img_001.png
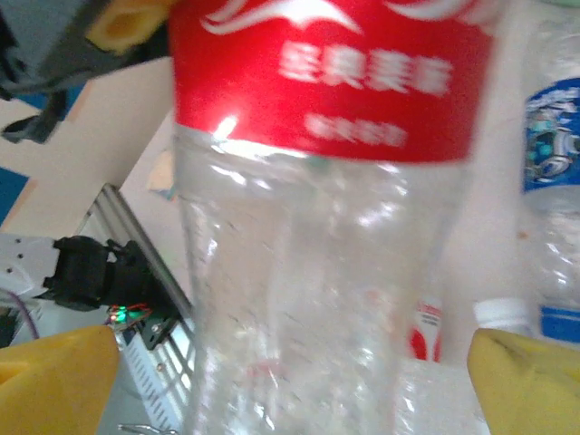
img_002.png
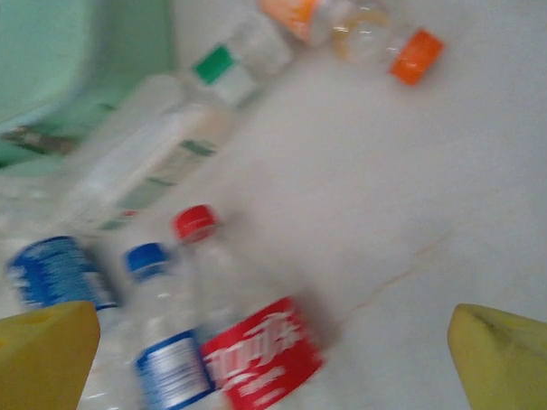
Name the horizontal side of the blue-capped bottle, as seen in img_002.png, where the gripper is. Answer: Right
